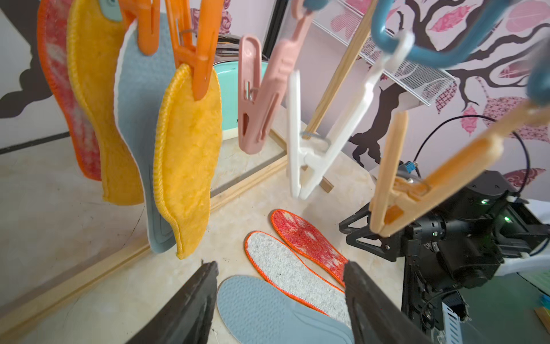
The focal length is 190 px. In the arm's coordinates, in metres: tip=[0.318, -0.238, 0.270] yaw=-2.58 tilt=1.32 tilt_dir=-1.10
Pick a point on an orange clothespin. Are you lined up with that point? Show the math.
Orange clothespin: at (202, 60)
Going straight down, the gripper lands: below the picture
Error right in the picture ≈ -0.066 m
Error up in the picture ≈ 0.091 m
Picture right, in the arm's axes = (cos(yaw), sin(yaw)) = (cos(-2.58), sin(-2.58)) = (-0.846, -0.533)
Picture up, in the arm's axes = (-sin(yaw), cos(yaw)) = (0.533, -0.846)
Move = error right × picture right + error up × picture up = -0.066 × (-0.846, -0.533) + 0.091 × (0.533, -0.846) = (0.104, -0.042) m
New position = tip + move = (0.318, -0.238) + (0.104, -0.042) = (0.422, -0.280) m
Distance to move = √(0.104² + (-0.042)²) = 0.112 m
Lined up (within 0.02 m)? 0.112 ≥ 0.02, so no
